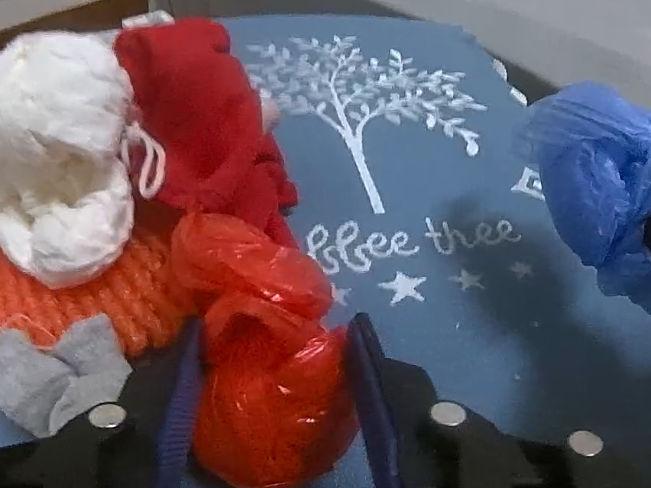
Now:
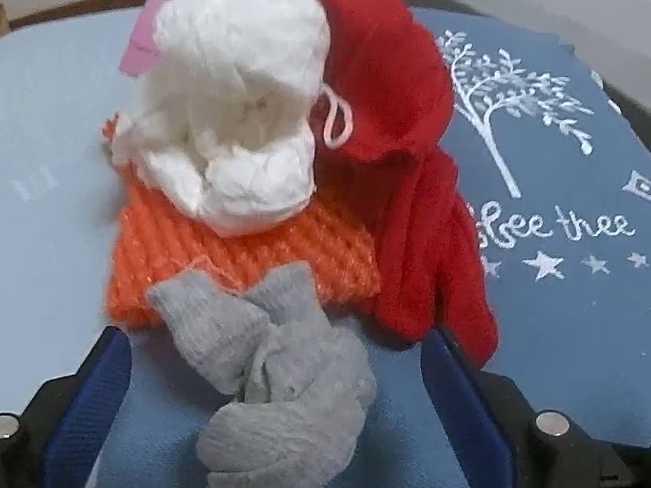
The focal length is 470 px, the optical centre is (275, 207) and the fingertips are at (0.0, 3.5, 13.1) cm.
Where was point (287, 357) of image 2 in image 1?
[72, 412]
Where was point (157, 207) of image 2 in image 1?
[3, 262]
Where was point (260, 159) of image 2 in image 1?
[69, 216]
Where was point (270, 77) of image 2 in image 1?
[63, 140]
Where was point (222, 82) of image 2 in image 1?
[23, 149]
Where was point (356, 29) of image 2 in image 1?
[164, 71]
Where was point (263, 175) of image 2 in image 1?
[68, 233]
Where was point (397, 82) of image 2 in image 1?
[203, 122]
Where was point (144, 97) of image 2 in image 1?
out of view
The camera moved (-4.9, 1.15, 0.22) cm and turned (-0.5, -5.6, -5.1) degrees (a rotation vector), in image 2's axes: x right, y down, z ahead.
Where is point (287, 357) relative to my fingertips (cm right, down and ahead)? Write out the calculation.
Same point in image 1: (72, 412)
Lens distortion: too large to triangulate
Depth ≈ 10.9 cm
Right of the camera = (x - centre x) · depth / focal length = (287 - 275) · 10.9 / 470 = 0.3 cm
Down from the camera = (y - centre y) · depth / focal length = (357 - 207) · 10.9 / 470 = 3.5 cm
Offset = (right, down, depth) - fingertips = (0.3, 3.5, 10.9) - (0.0, 3.5, 13.1) = (0.3, 0.0, -2.2) cm
Between the fingers? yes
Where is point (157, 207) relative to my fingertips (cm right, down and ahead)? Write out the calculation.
Same point in image 1: (3, 262)
Lens distortion: too large to triangulate
Depth ≈ 17.1 cm
Right of the camera = (x - centre x) · depth / focal length = (157 - 275) · 17.1 / 470 = -4.3 cm
Down from the camera = (y - centre y) · depth / focal length = (207 - 207) · 17.1 / 470 = 0.0 cm
Offset = (right, down, depth) - fingertips = (-4.3, 0.0, 17.1) - (0.0, 3.5, 13.1) = (-4.3, -3.5, 4.0) cm
Between the fingers? no
